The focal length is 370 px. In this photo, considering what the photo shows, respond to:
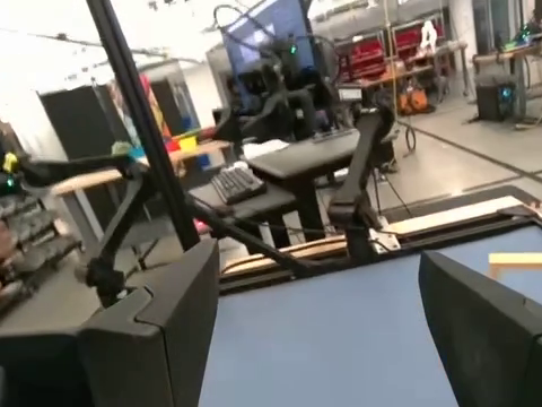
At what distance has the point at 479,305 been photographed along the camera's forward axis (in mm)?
77

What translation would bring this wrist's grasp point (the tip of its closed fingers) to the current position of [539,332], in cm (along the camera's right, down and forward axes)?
(3.1, 0.4, -4.6)

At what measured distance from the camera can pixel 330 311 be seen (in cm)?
72.4

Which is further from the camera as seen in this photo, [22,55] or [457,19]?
[457,19]

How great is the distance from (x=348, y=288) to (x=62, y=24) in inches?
178.66

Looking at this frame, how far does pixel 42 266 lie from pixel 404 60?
5.376 meters

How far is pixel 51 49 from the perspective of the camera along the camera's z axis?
418.2 cm

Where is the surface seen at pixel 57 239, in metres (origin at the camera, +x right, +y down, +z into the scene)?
(-2.425, 0.406, 4.304)

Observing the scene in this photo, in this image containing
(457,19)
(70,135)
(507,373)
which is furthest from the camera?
(457,19)

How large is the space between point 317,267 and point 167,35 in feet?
15.852

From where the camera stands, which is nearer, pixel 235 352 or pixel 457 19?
pixel 235 352

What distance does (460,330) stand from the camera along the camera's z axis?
0.084 meters

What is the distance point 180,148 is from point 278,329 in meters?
2.245

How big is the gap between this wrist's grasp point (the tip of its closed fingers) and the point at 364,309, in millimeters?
642

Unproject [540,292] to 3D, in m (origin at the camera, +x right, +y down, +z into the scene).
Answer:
(0.457, 0.151, 0.587)

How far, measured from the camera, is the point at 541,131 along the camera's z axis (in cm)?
428.4

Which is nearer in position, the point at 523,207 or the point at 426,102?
the point at 523,207

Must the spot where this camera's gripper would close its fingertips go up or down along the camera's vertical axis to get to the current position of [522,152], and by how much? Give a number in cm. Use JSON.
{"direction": "up", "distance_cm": 58.3}

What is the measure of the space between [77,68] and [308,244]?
14.719 feet

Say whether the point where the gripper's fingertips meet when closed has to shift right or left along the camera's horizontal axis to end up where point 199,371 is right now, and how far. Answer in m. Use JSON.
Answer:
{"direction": "left", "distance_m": 0.034}

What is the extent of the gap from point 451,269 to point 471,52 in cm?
645.3

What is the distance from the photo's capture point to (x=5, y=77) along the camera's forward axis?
3.776m

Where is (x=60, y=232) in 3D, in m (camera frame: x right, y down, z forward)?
(-2.458, 0.339, 4.434)

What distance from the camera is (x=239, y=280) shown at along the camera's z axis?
925 mm

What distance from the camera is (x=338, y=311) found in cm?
71.7

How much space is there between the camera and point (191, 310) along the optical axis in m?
0.071

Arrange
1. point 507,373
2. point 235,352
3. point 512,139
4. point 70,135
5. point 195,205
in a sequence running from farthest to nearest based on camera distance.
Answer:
point 512,139, point 70,135, point 195,205, point 235,352, point 507,373
